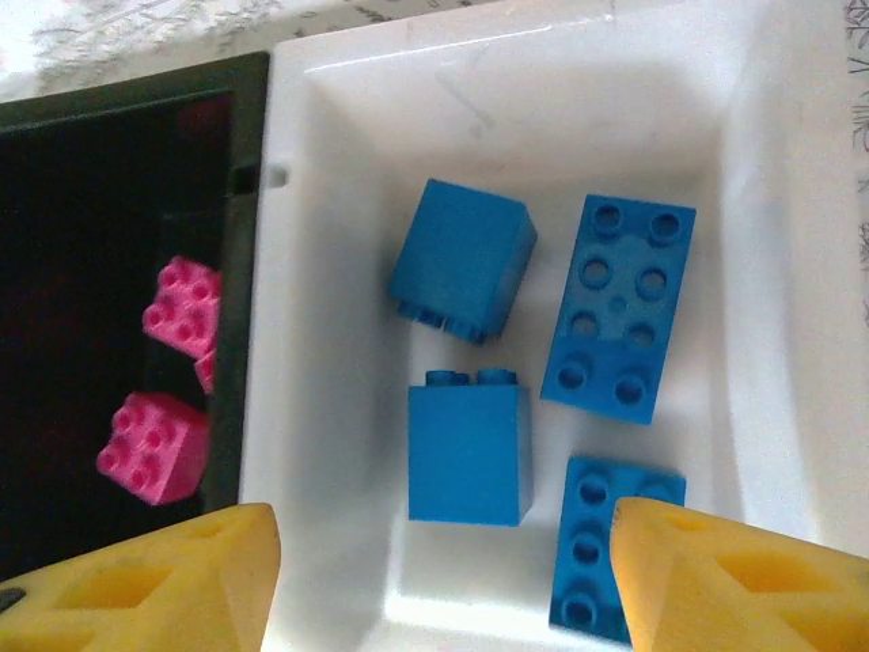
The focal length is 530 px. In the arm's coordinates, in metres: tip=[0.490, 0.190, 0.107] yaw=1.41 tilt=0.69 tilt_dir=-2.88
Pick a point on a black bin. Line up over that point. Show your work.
Black bin: at (82, 204)
Spot straight below the gripper: (507, 489)
Offset right in the image ~ -0.155 m
Offset up in the image ~ 0.102 m
Image right, in the arm's axes = (cos(yaw), sin(yaw)) = (cos(1.41), sin(1.41)) = (0.160, 0.987)
Image up, in the arm's axes = (-sin(yaw), cos(yaw)) = (-0.987, 0.160)
Move = offset right * image right + offset up * image up = -0.155 * (0.160, 0.987) + 0.102 * (-0.987, 0.160) = (-0.125, -0.137) m
Goal = tip + move = (0.490, 0.190) + (-0.125, -0.137) = (0.365, 0.053) m
Distance to move = sqrt((-0.125)**2 + (-0.137)**2) = 0.185 m
Lined up before moving (within 0.02 m)? 0.185 >= 0.02, so no
